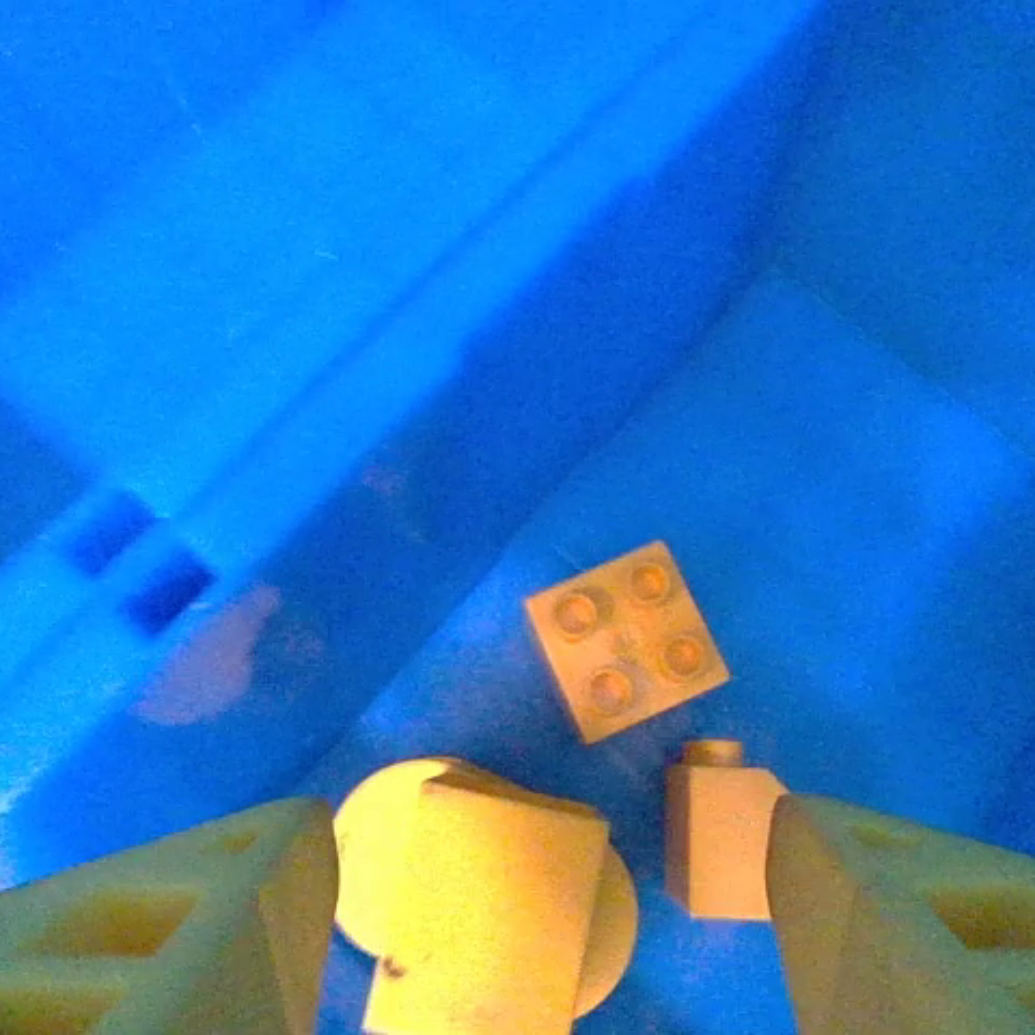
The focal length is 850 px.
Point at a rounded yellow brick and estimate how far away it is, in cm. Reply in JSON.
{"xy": [484, 895], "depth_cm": 13.3}
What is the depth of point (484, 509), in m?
0.170
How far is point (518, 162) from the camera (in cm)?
11.8
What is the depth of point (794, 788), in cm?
20.1
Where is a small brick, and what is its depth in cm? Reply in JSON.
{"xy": [719, 831], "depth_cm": 16.4}
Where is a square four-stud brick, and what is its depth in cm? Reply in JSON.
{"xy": [626, 641], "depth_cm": 16.8}
